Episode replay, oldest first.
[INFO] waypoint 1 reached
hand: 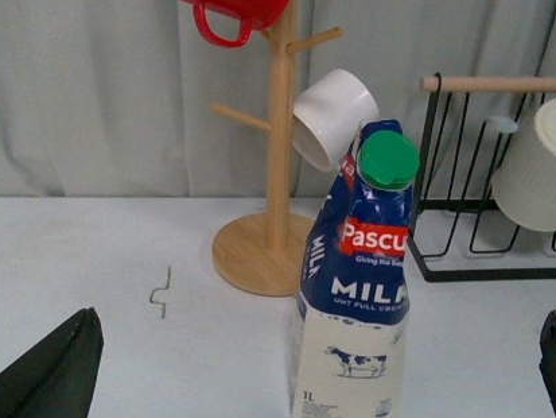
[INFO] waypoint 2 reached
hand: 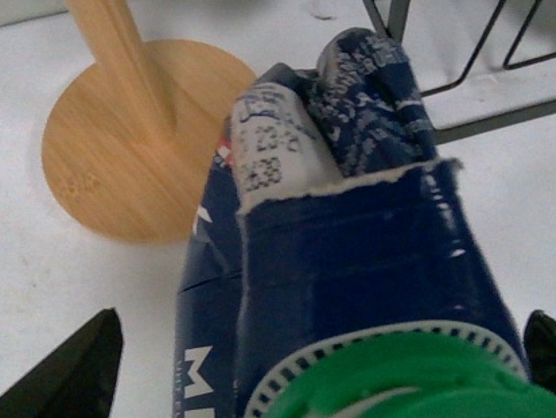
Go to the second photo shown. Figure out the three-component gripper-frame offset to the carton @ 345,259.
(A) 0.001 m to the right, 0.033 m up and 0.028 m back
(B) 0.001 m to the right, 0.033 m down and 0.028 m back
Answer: (A)
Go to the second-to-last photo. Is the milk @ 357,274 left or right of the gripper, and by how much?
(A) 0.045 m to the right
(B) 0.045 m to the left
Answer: (A)
